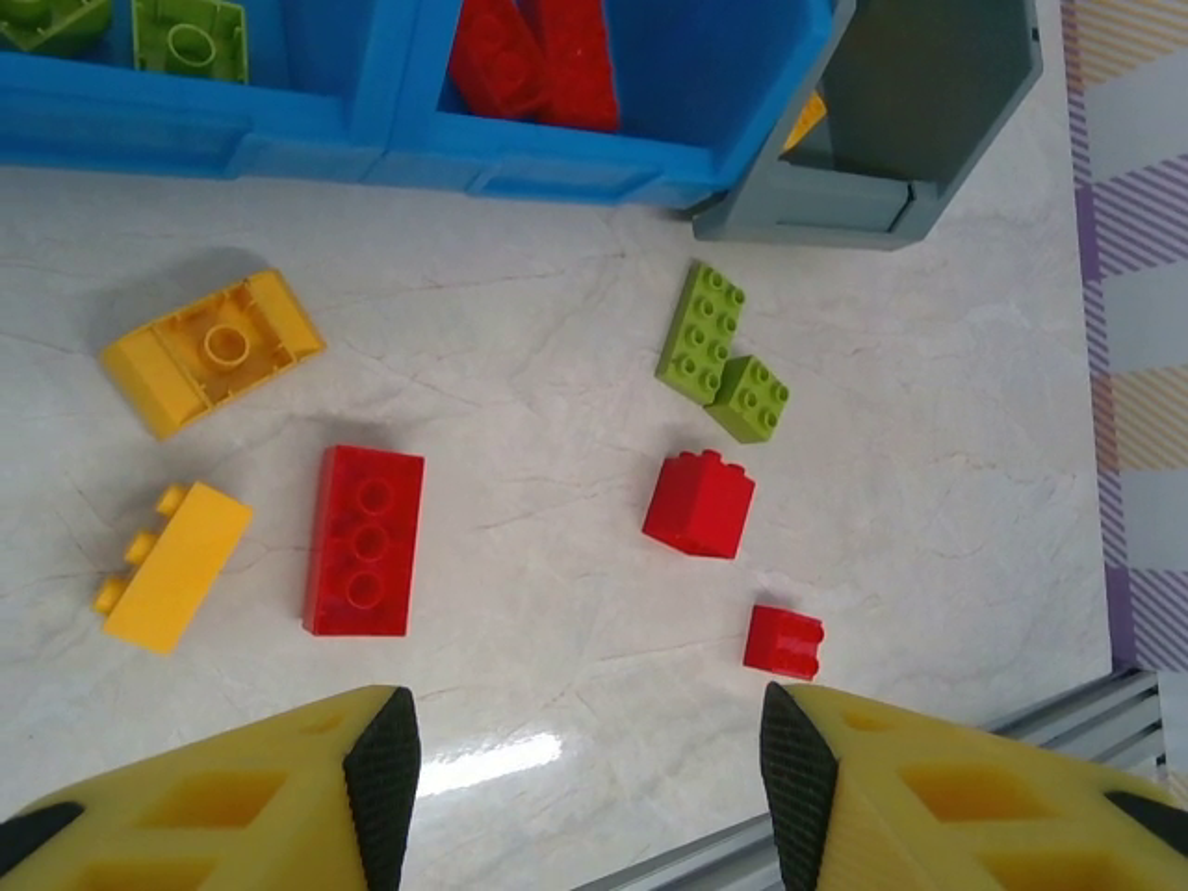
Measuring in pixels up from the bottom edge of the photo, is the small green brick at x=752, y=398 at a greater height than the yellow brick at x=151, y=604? yes
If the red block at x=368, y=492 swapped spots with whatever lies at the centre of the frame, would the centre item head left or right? left
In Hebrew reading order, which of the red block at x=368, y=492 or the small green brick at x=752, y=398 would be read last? the red block
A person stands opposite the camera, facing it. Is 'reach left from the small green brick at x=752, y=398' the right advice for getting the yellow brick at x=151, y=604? no
